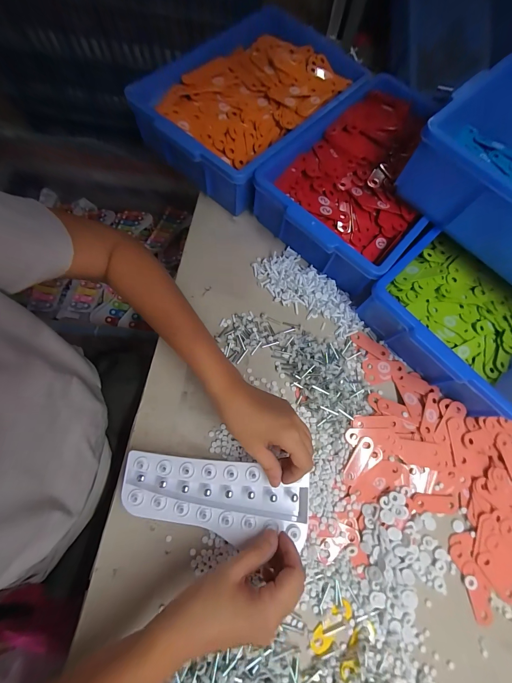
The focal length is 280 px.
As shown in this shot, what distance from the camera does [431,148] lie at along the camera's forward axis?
333mm

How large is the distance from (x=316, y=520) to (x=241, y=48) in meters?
0.79

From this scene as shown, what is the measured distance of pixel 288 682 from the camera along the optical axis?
31.2cm

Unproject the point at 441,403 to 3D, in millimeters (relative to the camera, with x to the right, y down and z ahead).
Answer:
(272, 91, 404)

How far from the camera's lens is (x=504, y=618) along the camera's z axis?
14.15 inches

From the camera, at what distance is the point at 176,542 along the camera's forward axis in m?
0.35

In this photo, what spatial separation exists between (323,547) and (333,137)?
0.61m

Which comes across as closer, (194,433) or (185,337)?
(185,337)

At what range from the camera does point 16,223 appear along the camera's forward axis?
9.96 inches

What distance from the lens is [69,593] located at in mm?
428

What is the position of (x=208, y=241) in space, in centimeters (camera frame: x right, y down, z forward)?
(-8.1, -17.0, 46.9)

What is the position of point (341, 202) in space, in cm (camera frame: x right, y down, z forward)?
(14.1, -22.9, 45.4)

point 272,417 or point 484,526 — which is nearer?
point 272,417

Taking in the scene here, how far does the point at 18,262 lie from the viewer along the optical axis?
255 mm

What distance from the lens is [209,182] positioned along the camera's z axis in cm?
45.6

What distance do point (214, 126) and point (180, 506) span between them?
1.880ft

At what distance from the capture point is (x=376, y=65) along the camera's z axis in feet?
1.95

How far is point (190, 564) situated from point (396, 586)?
0.844 ft

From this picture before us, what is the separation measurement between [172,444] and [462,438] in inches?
16.02

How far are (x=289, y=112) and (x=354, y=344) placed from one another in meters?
0.40

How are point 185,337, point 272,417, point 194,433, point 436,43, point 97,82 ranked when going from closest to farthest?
point 272,417 < point 185,337 < point 194,433 < point 436,43 < point 97,82

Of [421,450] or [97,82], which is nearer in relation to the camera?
[421,450]

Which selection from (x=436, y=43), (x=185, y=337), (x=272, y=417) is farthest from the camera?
(x=436, y=43)
